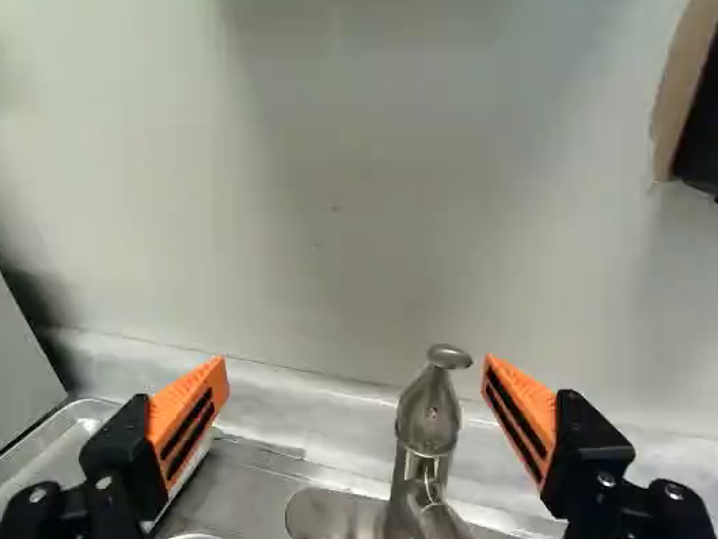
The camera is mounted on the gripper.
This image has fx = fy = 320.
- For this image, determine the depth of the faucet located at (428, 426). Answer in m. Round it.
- Looks like 0.22 meters.
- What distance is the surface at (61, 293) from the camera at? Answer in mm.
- It's 434 millimeters away.
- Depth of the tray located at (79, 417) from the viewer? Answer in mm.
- The depth is 417 millimeters.
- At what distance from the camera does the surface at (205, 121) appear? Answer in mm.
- It's about 294 millimeters away.
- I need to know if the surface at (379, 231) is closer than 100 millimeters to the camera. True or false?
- False
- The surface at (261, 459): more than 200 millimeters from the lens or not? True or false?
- True
